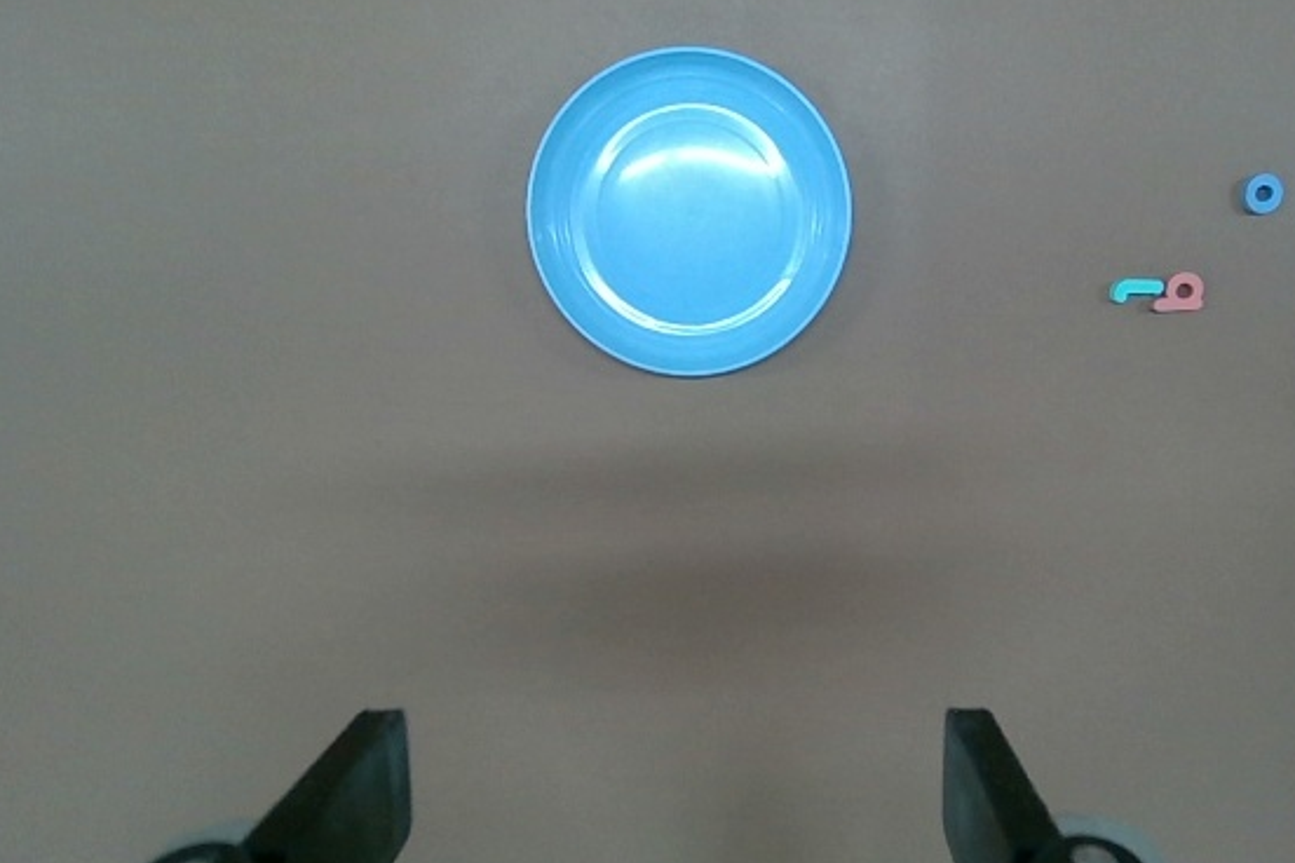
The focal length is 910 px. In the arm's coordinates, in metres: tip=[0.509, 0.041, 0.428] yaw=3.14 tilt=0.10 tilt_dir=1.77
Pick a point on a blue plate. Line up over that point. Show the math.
Blue plate: at (690, 181)
Spot straight below the gripper: (707, 361)
Error right in the image ≈ -0.007 m
Error up in the image ≈ 0.112 m
Image right, in the arm's axes = (cos(yaw), sin(yaw)) = (cos(3.14), sin(3.14)) = (-1.000, 0.002)
Image up, in the arm's axes = (-sin(yaw), cos(yaw)) = (-0.002, -1.000)
Move = error right × image right + error up × image up = -0.007 × (-1.000, 0.002) + 0.112 × (-0.002, -1.000) = (0.007, -0.112) m
Target = tip + move = (0.509, 0.041) + (0.007, -0.112) = (0.516, -0.071) m
Distance to move = √(0.007² + (-0.112)²) = 0.112 m
Lined up before the move (within 0.02 m)? 0.112 ≥ 0.02, so no
